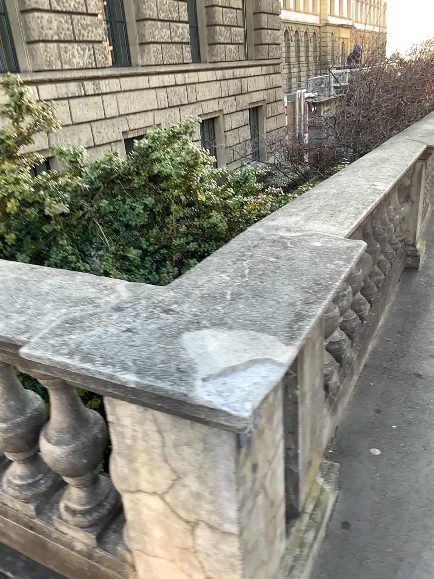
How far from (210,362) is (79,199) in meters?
2.11

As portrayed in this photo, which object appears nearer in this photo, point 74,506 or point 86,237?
point 74,506

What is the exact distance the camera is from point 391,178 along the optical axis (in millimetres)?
2391

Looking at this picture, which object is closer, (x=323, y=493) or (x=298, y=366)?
(x=298, y=366)

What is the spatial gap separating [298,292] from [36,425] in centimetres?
98

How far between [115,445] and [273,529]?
1.67 feet

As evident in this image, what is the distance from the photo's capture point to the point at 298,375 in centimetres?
150

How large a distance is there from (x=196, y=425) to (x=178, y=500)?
27 centimetres

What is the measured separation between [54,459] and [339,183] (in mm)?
1755

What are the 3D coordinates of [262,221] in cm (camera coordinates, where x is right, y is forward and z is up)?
(17, 174, 22)

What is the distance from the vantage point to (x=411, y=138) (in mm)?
3723

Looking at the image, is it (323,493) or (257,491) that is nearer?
(257,491)

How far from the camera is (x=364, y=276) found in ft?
9.82

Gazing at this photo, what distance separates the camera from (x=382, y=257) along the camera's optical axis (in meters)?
3.53

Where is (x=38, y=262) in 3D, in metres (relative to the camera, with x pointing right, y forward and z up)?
(-0.98, 2.64, 0.11)

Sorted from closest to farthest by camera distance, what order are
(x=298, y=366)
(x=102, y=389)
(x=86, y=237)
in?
1. (x=102, y=389)
2. (x=298, y=366)
3. (x=86, y=237)

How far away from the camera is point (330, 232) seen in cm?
160

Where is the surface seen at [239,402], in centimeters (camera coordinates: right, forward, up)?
(4, 84, -21)

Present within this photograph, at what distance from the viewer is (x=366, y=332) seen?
2742mm

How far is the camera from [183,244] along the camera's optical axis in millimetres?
2840

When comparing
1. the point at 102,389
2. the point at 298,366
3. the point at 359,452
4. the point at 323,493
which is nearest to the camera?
the point at 102,389

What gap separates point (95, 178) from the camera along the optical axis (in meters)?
2.80

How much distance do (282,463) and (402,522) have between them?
656 mm
